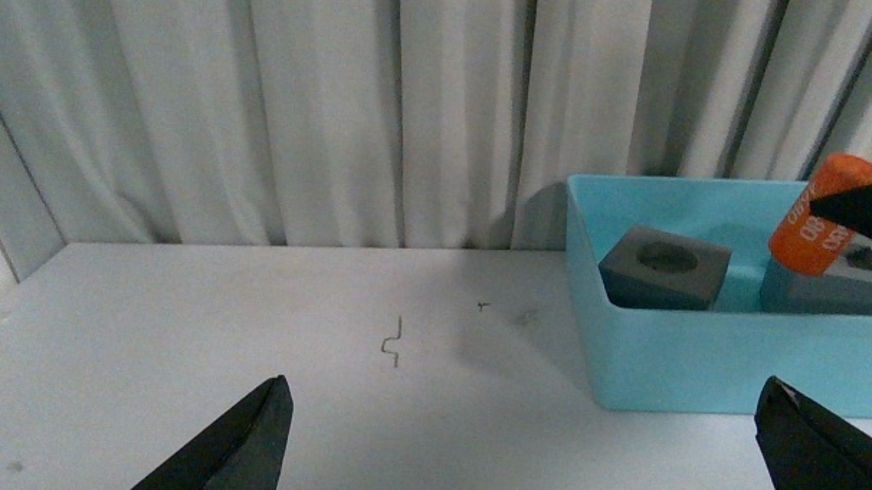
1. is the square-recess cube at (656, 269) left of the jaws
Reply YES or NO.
NO
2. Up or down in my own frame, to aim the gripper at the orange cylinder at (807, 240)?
down
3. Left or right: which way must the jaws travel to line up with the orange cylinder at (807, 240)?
right
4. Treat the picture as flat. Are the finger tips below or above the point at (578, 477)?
above
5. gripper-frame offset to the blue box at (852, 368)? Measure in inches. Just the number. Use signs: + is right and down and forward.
(10.8, 7.9, 9.4)
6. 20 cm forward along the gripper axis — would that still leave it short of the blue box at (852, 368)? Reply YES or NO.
YES
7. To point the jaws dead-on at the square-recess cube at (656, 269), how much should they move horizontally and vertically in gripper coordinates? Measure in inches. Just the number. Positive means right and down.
(6.2, 7.0)
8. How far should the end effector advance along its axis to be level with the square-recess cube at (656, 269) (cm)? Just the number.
33.8
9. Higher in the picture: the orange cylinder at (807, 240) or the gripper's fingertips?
the orange cylinder at (807, 240)
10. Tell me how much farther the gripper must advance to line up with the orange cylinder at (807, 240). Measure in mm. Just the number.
294
